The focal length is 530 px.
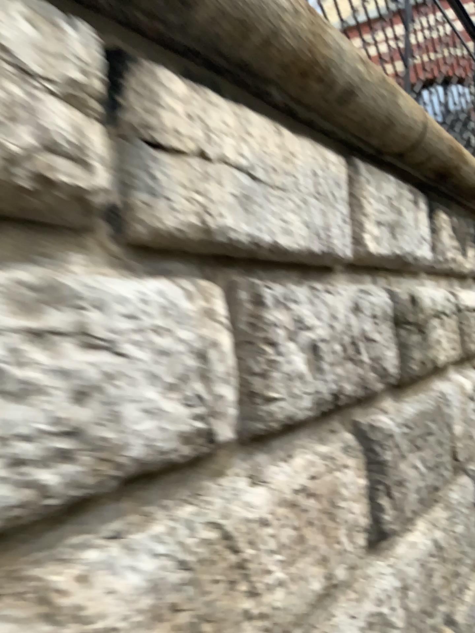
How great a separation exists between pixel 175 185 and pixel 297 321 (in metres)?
0.47

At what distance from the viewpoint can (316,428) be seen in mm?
1474

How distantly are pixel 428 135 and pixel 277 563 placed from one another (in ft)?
5.32

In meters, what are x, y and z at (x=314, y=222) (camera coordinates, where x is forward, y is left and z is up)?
(1.42, -0.21, 0.23)

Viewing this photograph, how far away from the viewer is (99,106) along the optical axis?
846 millimetres

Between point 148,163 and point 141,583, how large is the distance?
70 centimetres

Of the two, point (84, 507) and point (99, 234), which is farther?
point (99, 234)

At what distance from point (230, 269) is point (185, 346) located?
325 millimetres

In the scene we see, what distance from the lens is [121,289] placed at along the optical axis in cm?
88

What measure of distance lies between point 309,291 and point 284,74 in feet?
1.78

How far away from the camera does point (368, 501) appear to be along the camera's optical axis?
1560 millimetres

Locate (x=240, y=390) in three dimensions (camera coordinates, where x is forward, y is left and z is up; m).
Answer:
(1.14, -0.01, -0.17)

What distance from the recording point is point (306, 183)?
1.40 m

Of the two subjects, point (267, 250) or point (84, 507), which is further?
point (267, 250)

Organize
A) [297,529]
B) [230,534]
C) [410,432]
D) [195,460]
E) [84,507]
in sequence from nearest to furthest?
[84,507], [230,534], [195,460], [297,529], [410,432]

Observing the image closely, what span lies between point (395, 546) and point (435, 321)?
0.92 meters

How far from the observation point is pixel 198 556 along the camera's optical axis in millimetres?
934

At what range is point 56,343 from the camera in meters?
0.76

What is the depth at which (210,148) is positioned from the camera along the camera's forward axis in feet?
3.50

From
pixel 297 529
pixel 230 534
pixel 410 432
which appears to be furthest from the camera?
pixel 410 432

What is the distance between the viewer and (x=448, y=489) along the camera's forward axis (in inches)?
80.9

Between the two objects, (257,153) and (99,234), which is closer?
(99,234)

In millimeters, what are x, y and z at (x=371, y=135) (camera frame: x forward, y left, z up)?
(1793, -454, 585)
